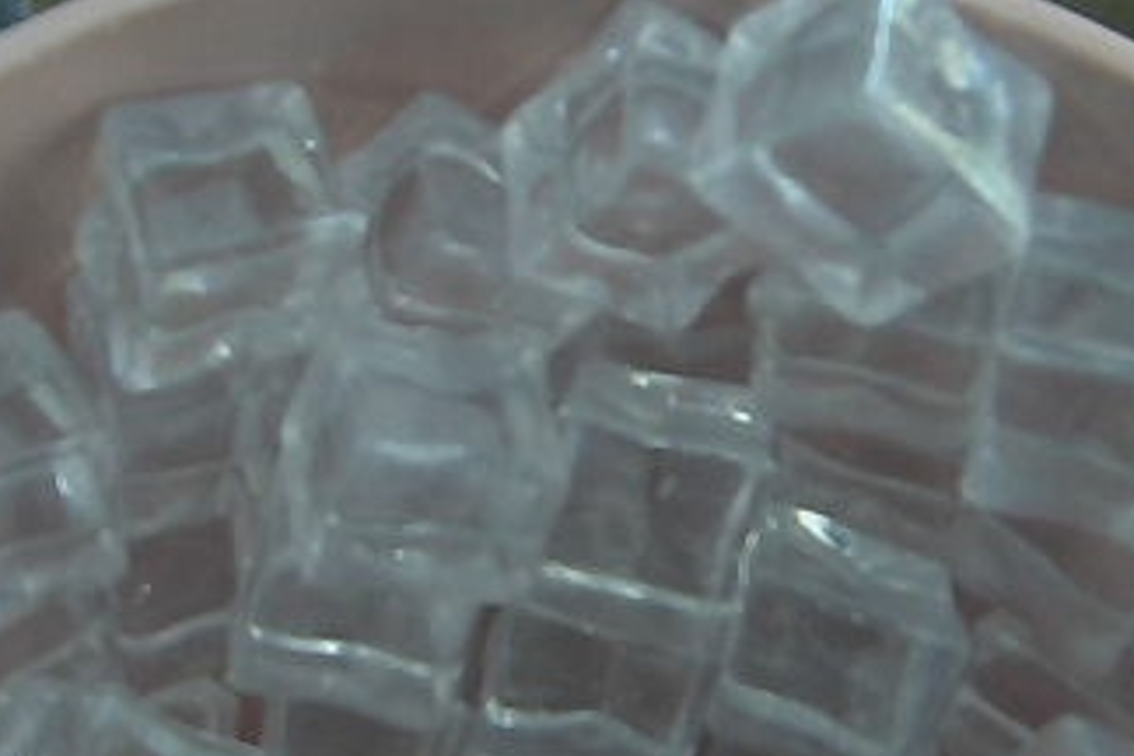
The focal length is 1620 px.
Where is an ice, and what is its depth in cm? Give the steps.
Position in the image: (873, 138)
Edges: (747, 19), (1006, 264)
Size in pixels = √((1006 - 747)² + (264 - 19)²) = 357 px
Real size ≈ 3.4 cm
Distance from the camera = focal length × real size / size in pixels = 1620 × 3.4 / 357 = 15.4 cm
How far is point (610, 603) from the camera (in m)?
0.172
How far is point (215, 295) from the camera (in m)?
0.164
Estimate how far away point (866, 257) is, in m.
0.156
